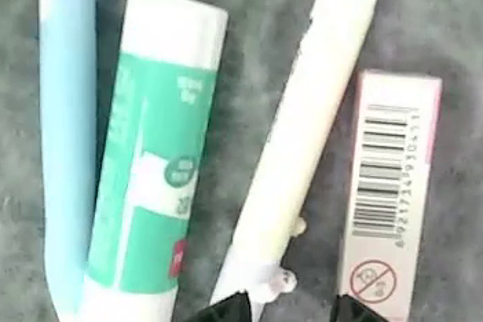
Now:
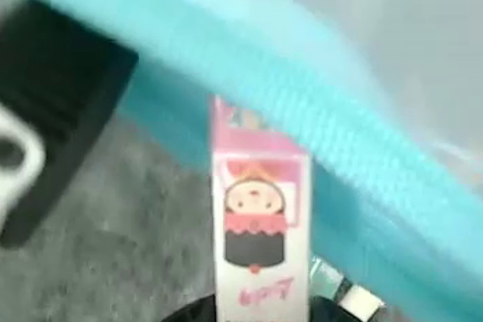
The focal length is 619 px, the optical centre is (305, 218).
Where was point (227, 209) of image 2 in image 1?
moved
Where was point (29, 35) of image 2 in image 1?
out of view
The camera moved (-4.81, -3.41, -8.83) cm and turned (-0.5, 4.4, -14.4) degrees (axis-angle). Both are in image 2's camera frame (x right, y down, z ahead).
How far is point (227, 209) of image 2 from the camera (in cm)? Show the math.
In image 1: it moved, so can't triangulate
Depth ≈ 12.2 cm
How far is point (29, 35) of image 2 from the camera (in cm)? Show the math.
In image 1: out of view, so can't triangulate
Depth ≈ 12.0 cm
